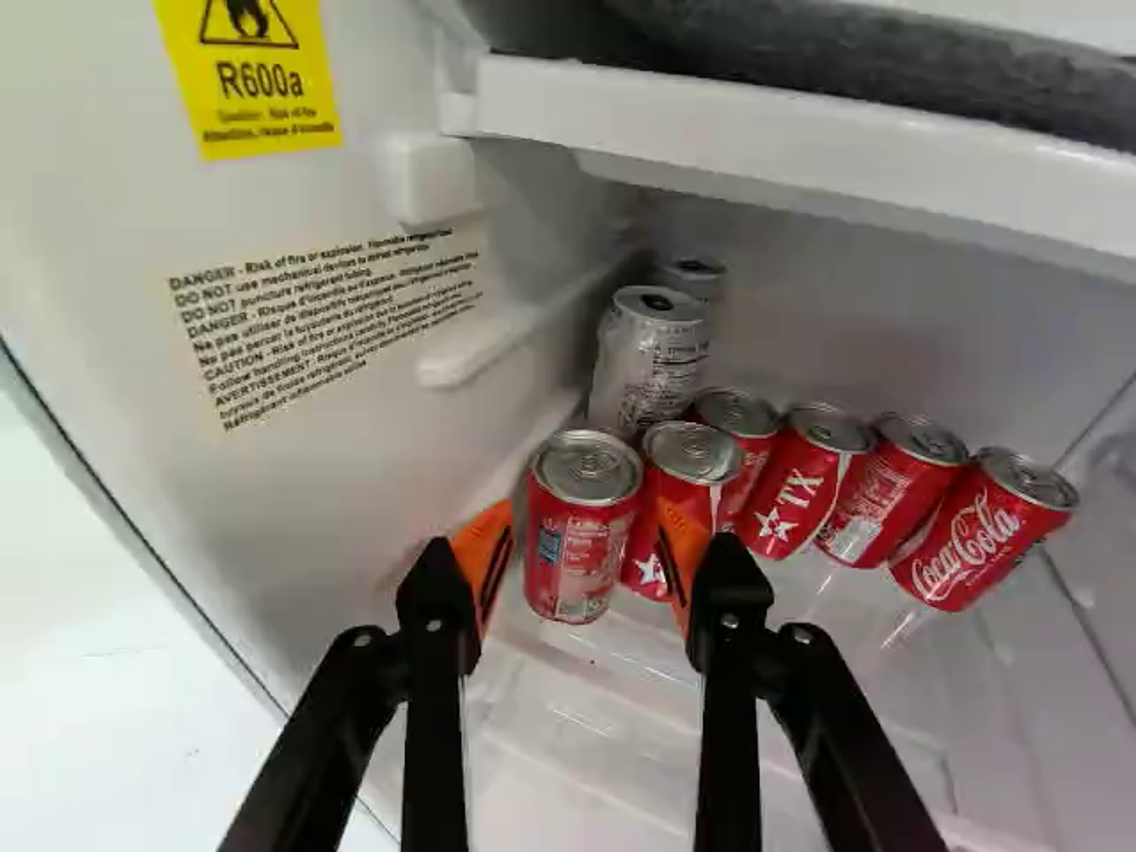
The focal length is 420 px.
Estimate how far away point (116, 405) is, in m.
0.068
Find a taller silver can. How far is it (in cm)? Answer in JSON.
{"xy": [652, 327], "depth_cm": 22.7}
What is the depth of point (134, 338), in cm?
6.7
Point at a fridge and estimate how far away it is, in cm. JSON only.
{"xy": [302, 306], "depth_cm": 9.3}
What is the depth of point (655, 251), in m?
0.337
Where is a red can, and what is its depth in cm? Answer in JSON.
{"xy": [916, 460], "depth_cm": 24.9}
